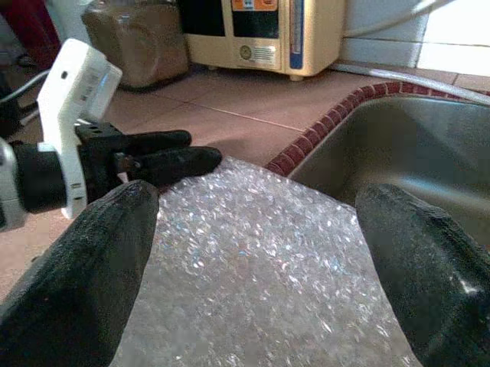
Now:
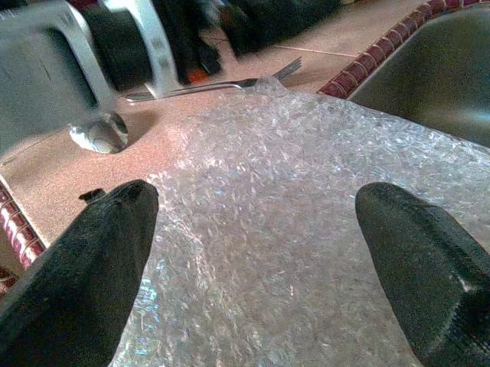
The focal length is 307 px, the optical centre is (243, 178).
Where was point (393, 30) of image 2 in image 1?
[326, 115]
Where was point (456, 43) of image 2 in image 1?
[377, 128]
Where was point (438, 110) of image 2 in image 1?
[366, 181]
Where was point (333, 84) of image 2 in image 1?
[273, 166]
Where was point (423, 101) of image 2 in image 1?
[353, 173]
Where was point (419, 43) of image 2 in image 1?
[348, 127]
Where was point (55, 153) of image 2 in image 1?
hidden
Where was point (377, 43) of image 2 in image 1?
[312, 127]
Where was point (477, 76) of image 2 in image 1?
[395, 156]
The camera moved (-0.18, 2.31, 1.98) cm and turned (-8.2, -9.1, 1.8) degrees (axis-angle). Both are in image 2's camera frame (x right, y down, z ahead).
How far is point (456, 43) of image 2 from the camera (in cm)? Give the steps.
Same point in image 1: (377, 128)
Lens distortion: small
With the camera's turn undone = (377, 128) rotated by (8.2, 9.1, -1.8) degrees = (444, 69)
Parallax in y = 69 - 43 = 26 px
Pixels from centre = 69 - 178 = -109 px
Depth = (focal length * move down - pixels from centre * move ahead) / parallax = (307 * 2.31 - (-109) * 1.98) / 26 = (709.17 - (-215.82)) / 26 = 924.99 / 26 = 35.6 cm
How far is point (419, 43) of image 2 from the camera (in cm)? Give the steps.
Same point in image 1: (348, 127)
Lens distortion: small
With the camera's turn undone = (348, 127) rotated by (8.2, 9.1, -1.8) degrees = (409, 70)
Parallax in y = 70 - 43 = 27 px
Pixels from centre = 70 - 178 = -108 px
Depth = (focal length * move down - pixels from centre * move ahead) / parallax = (307 * 2.31 - (-108) * 1.98) / 27 = (709.17 - (-213.84)) / 27 = 923.01 / 27 = 34.2 cm
